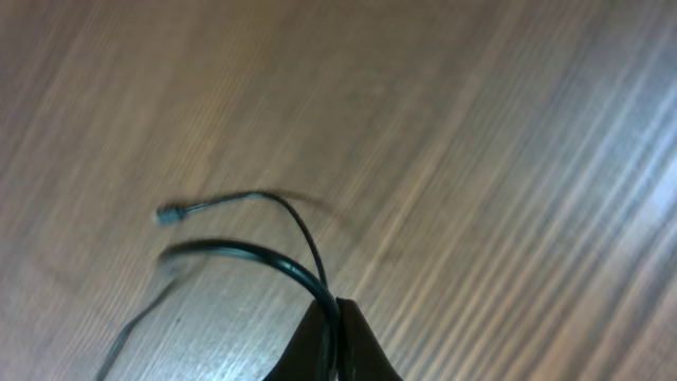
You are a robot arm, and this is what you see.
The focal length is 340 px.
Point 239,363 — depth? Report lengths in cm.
It's roughly 21.8 cm from the lens.
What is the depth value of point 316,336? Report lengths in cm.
7.0 cm from the camera.
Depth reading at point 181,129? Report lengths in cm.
I'd say 22.8 cm.
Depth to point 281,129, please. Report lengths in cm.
21.5 cm.
